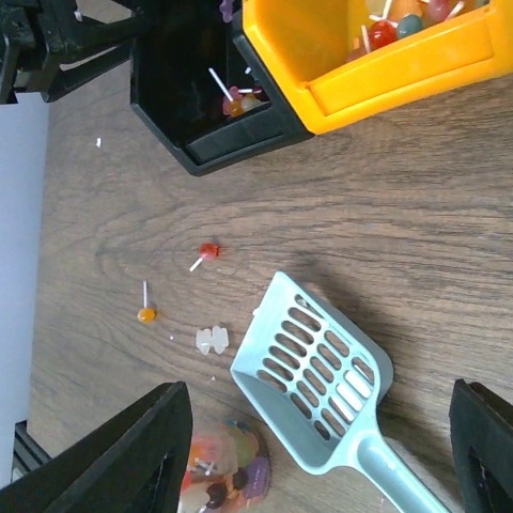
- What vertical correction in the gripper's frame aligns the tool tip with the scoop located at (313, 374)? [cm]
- The TCP, moving up or down in the gripper's own frame to center on the scoop located at (313, 374), needs to go 11.4 cm down.
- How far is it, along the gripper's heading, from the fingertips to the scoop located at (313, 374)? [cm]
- The approach-axis offset between the TCP and the scoop located at (313, 374) is 14.3 cm.
